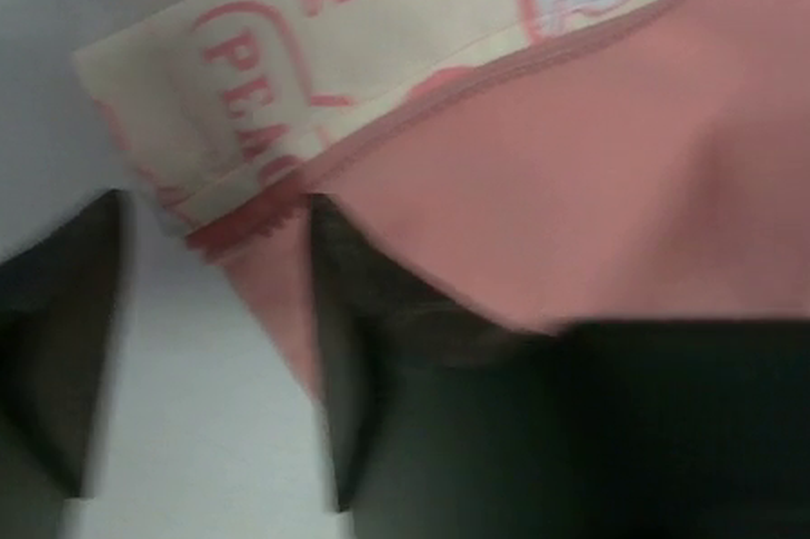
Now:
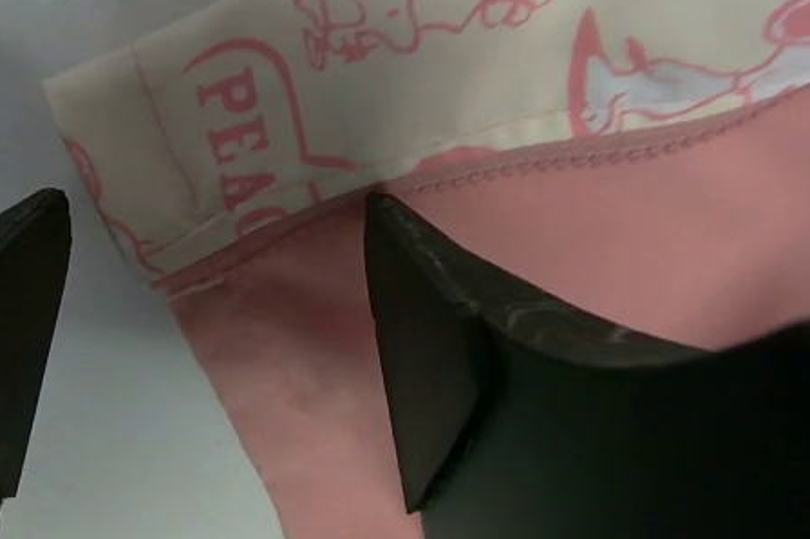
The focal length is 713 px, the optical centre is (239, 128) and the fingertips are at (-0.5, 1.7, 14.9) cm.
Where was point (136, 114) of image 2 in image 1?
[153, 75]
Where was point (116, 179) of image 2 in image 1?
[140, 133]
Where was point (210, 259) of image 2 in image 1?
[240, 211]
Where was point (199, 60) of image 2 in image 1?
[202, 23]
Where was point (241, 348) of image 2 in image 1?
[286, 292]
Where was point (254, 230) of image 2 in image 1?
[276, 180]
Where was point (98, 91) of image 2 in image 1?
[118, 56]
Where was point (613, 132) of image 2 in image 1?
[562, 35]
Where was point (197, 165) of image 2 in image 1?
[213, 122]
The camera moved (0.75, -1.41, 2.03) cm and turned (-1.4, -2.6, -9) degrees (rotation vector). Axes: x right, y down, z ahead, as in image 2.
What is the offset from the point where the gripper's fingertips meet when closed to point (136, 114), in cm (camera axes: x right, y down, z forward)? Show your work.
In image 1: (153, 75)
Lens distortion: small
With the camera's turn undone = (153, 75) rotated by (1.4, 2.6, 9) degrees = (196, 48)
Shift in y = 48 - 114 = -66 px
Pixels from centre = 48 - 128 = -80 px
Depth = (focal length * move down - pixels from centre * move ahead) / shift = (713 * (-1.41) - (-80) * 2.03) / (-66) = (-1005.33 - (-162.4)) / (-66) = -842.93 / (-66) = 12.8 cm
Right of the camera = (x - centre x) * depth / focal length = (136 - 239) * 12.8 / 713 = -1.8 cm
Down from the camera = (y - centre y) * depth / focal length = (114 - 128) * 12.8 / 713 = -0.3 cm
From the fingertips = (right, down, depth) - fingertips = (-1.8, -0.3, 12.8) - (-0.5, 1.7, 14.9) = (-1.3, -2.0, -2.1) cm
Between the fingers? no
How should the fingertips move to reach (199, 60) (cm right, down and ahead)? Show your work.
In image 1: (202, 23)
Lens distortion: small
With the camera's turn undone = (202, 23) rotated by (1.4, 2.6, 9) degrees = (252, 3)
Shift in y = 3 - 60 = -57 px
Pixels from centre = 3 - 128 = -125 px
Depth = (focal length * move down - pixels from centre * move ahead) / shift = (713 * (-1.41) - (-125) * 2.03) / (-57) = (-1005.33 - (-253.75)) / (-57) = -751.58 / (-57) = 13.2 cm
Right of the camera = (x - centre x) * depth / focal length = (199 - 239) * 13.2 / 713 = -0.7 cm
Down from the camera = (y - centre y) * depth / focal length = (60 - 128) * 13.2 / 713 = -1.3 cm
From the fingertips = (right, down, depth) - fingertips = (-0.7, -1.3, 13.2) - (-0.5, 1.7, 14.9) = (-0.2, -3.0, -1.7) cm
Between the fingers? no
